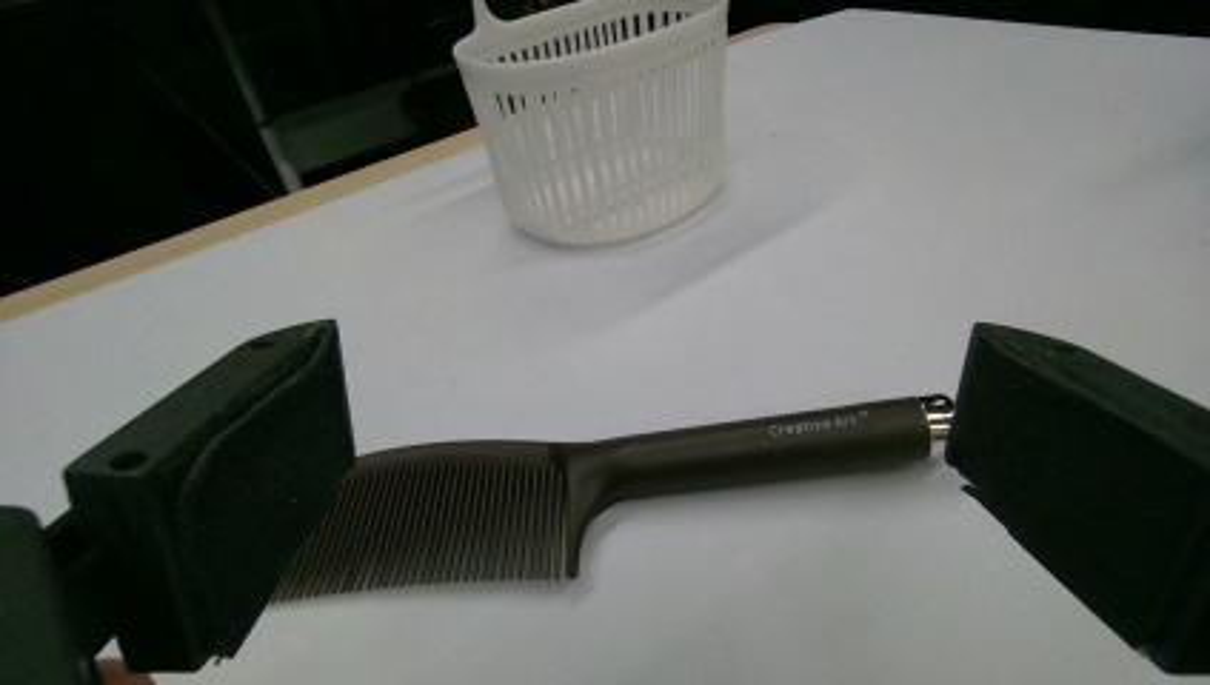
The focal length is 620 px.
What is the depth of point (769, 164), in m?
0.366
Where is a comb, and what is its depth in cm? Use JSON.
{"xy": [455, 512], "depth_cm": 18.7}
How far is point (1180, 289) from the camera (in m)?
0.234
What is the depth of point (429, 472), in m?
0.200
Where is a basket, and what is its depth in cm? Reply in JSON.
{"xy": [595, 75], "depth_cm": 25.4}
